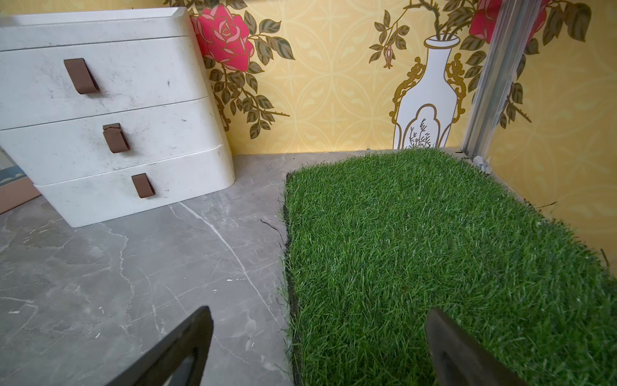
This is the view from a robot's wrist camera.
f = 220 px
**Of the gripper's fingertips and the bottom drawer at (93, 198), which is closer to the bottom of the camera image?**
the gripper's fingertips

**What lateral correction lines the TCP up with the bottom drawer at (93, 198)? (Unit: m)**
left: 0.353

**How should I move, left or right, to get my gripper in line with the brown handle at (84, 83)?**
left

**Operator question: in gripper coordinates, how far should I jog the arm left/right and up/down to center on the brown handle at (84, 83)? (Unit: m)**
left: 0.304 and up: 0.082

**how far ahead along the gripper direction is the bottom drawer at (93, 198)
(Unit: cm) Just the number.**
23.7

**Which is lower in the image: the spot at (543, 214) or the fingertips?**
the fingertips

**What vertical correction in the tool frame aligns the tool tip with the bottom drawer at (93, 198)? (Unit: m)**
down: 0.071

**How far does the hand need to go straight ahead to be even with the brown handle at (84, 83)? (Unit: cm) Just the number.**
24.8

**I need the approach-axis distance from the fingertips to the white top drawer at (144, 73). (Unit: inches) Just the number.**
11.1

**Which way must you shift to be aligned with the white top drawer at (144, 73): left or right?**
left

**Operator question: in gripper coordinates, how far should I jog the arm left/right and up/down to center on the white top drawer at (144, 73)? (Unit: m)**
left: 0.245 and up: 0.094

